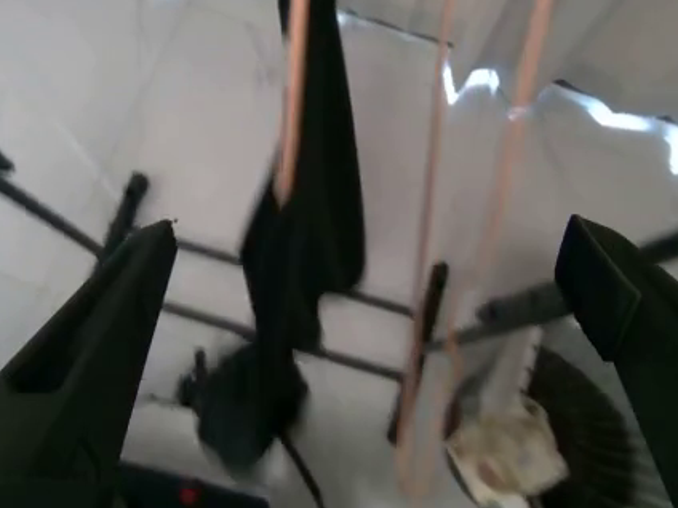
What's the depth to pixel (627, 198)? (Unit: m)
~1.28 m

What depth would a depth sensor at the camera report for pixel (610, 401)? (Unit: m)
~0.99 m

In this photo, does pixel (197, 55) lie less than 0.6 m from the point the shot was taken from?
no

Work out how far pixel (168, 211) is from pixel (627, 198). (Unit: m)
~1.11 m

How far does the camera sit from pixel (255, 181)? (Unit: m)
~1.22 m

